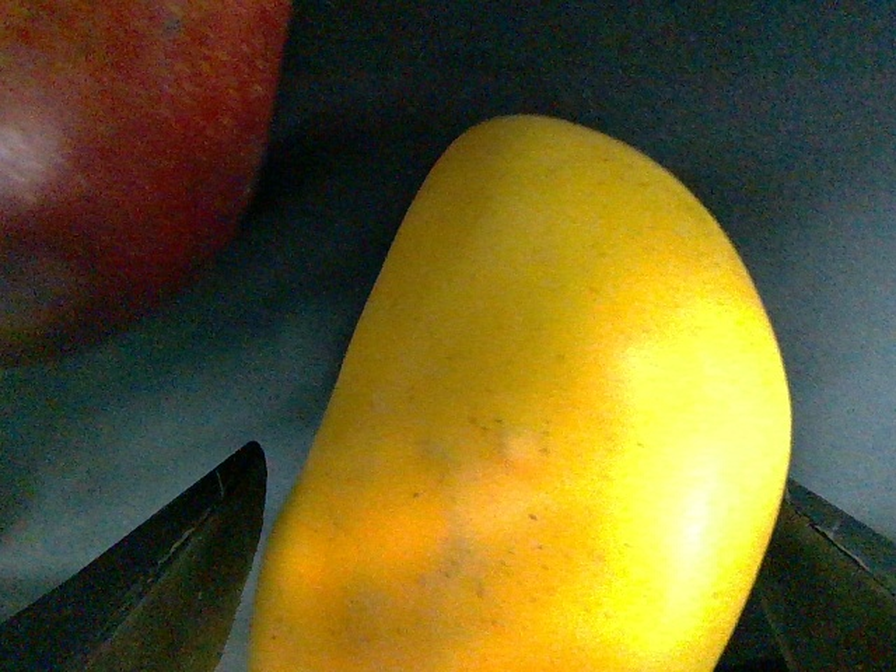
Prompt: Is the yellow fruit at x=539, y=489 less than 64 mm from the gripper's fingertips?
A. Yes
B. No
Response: A

